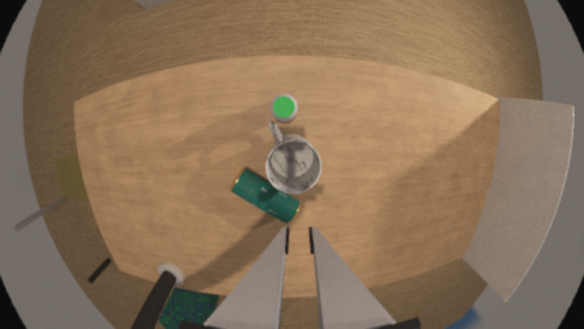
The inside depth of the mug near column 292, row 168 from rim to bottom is 0.075 m.
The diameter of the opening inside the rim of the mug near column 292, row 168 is 0.083 m.
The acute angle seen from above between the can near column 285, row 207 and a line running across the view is 34 deg.
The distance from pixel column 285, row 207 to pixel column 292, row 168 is 0.078 m.
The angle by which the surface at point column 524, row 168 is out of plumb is 0 deg.
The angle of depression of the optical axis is 75 deg.
